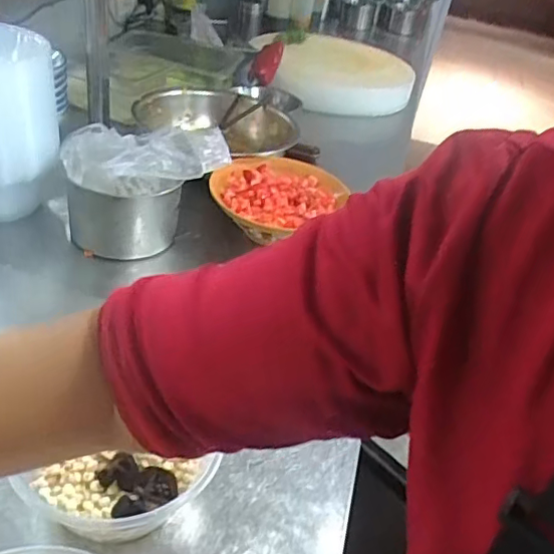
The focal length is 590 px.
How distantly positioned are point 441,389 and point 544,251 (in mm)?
65

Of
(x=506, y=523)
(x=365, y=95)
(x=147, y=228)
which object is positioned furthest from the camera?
(x=365, y=95)

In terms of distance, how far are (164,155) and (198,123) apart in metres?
0.47

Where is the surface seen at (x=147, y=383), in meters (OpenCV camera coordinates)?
(-0.065, 0.053, 0.295)

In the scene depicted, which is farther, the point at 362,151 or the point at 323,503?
the point at 362,151

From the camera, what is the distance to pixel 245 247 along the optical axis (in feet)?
2.84

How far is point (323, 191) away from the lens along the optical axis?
894 millimetres

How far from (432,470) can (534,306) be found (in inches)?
3.01

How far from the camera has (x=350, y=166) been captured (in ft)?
4.34

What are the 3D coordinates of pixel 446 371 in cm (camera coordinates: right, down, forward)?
(6.6, 3.7, 23.0)

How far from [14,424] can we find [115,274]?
46.7cm

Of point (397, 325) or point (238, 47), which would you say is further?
point (238, 47)

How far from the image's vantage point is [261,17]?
5.249 feet

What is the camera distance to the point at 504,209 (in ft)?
0.73

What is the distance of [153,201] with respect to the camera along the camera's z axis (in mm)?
726

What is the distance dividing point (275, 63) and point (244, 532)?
41.22 inches

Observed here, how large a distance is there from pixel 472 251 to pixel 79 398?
0.21 meters

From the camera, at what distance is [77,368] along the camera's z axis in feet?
1.03

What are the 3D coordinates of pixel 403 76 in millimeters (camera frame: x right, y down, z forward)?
(314, -494, 1458)

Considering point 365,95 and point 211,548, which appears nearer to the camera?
point 211,548

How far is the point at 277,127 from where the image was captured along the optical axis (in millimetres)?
1085

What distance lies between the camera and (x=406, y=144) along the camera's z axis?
4.732ft

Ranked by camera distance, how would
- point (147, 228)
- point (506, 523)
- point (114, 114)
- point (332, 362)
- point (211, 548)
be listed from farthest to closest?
point (114, 114), point (147, 228), point (211, 548), point (332, 362), point (506, 523)
